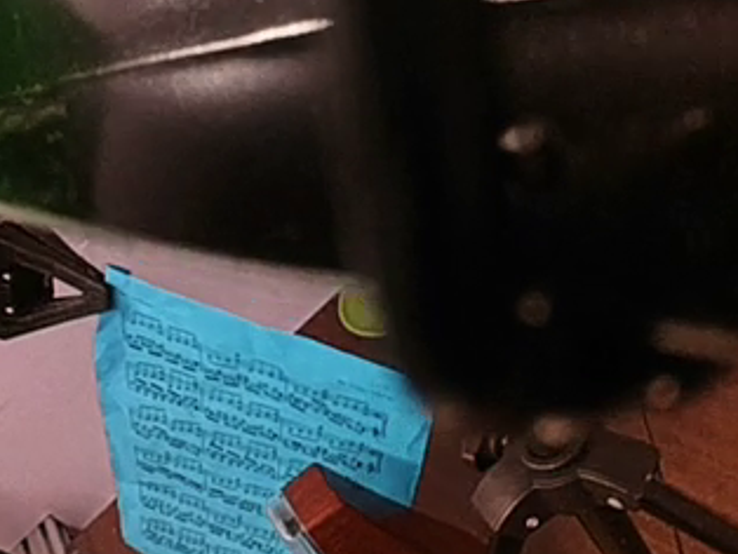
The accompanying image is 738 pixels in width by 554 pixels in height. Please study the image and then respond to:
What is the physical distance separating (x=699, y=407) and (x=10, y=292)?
46.6 cm

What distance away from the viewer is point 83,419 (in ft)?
2.735

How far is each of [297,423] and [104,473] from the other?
0.505m

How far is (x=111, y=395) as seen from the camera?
499mm

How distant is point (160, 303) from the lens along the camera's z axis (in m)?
0.437

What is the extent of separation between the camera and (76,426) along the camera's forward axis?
0.832m

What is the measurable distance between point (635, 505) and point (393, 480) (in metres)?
0.206

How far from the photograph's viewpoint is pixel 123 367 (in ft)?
1.569

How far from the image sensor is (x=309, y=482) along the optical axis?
15.68 inches

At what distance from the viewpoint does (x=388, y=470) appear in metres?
0.445

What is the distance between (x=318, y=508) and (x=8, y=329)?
0.216m

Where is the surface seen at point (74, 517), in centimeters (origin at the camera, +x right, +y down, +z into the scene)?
(-34.1, 28.1, 85.6)

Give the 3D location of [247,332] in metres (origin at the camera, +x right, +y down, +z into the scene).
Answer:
(-0.065, 0.030, 0.427)

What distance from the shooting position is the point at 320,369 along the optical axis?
426 millimetres

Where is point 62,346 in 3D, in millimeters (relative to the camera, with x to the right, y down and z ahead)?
(-323, 78, 801)

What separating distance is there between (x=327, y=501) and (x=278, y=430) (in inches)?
3.22

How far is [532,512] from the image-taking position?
0.278 m
